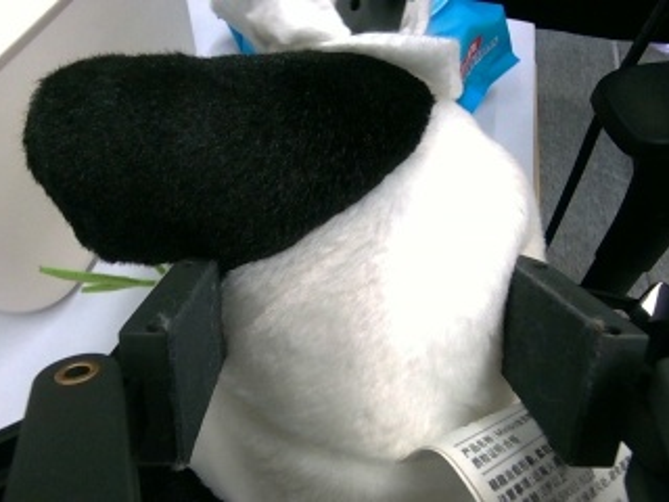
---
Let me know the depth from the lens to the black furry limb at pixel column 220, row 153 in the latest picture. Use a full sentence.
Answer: The camera is 8.9 centimeters from the black furry limb at pixel column 220, row 153 in the latest picture.
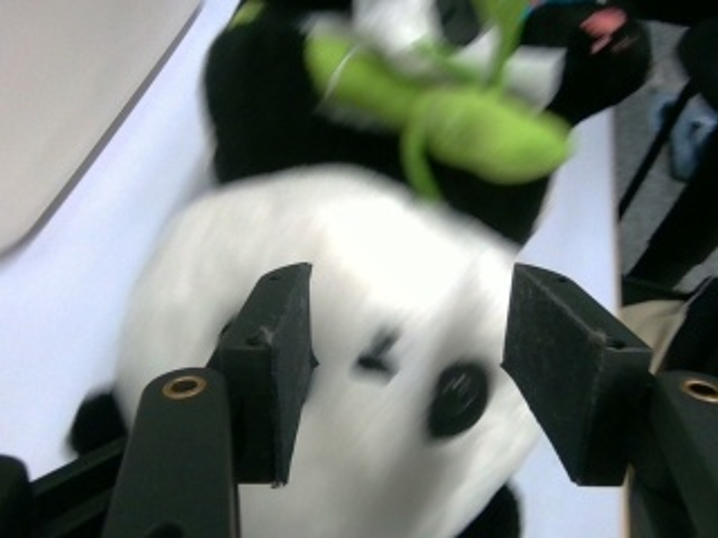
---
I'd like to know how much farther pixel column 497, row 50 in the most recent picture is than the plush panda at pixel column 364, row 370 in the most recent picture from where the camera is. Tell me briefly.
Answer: 4.5 centimeters behind.
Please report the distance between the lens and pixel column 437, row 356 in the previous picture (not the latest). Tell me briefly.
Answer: 7.9 centimeters, roughly.
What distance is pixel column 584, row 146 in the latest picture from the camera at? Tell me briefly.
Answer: 30.6 centimeters from the camera.
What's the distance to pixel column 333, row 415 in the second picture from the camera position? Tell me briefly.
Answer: Roughly 9.6 centimeters from the viewpoint.
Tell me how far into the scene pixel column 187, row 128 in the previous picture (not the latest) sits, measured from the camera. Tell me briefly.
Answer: 8.0 centimeters from the camera.
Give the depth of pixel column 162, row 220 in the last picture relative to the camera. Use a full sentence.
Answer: The camera is 24.8 centimeters from pixel column 162, row 220 in the last picture.
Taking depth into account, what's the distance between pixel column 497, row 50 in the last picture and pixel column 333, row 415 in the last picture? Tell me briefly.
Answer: Around 11.3 centimeters, point to point.
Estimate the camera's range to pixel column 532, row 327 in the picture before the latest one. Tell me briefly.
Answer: About 8.0 centimeters from the camera.
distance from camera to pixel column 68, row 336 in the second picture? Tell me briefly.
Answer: Estimated at 21.5 centimeters.
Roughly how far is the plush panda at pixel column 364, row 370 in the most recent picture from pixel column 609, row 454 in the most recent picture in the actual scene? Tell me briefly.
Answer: That's roughly 4.4 centimeters.
